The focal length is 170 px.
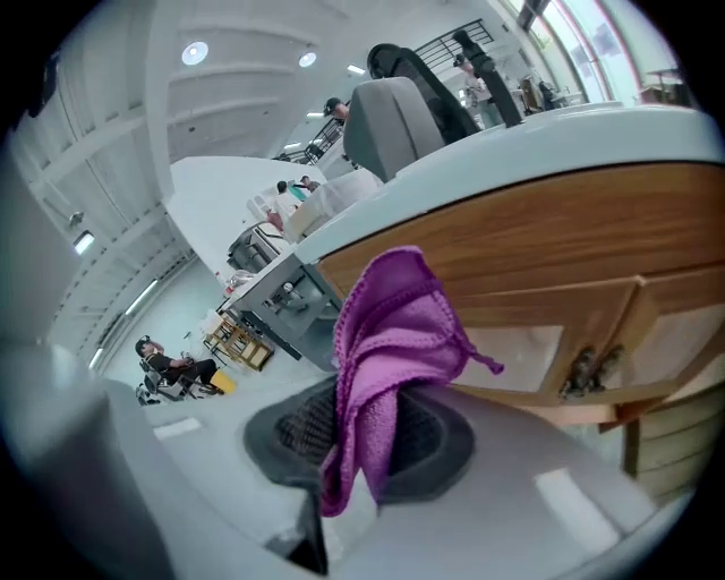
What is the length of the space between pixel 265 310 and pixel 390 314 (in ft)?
2.908

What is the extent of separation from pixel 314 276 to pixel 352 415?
3.329 ft

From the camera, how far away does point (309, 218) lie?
122.9 centimetres

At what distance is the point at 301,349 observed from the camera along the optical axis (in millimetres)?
940

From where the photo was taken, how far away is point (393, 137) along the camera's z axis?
59.5 cm

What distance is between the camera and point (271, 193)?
353.8cm

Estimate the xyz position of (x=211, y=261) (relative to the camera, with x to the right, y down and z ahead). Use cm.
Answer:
(-237.6, -41.8, 216.5)

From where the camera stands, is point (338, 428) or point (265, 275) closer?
point (338, 428)

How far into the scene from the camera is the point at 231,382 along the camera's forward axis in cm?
183.4

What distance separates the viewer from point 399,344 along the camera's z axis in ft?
0.326

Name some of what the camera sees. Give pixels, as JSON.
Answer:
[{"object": "cabinet", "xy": [544, 249]}, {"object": "cloth", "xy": [392, 340]}]

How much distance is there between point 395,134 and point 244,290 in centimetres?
100.6

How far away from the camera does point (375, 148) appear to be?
591 millimetres

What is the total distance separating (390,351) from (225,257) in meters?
3.280

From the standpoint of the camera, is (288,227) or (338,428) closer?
(338,428)

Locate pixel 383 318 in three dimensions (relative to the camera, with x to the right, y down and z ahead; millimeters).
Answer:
(14, 20, 110)

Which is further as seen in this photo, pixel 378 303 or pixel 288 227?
pixel 288 227

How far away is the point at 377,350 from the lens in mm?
100
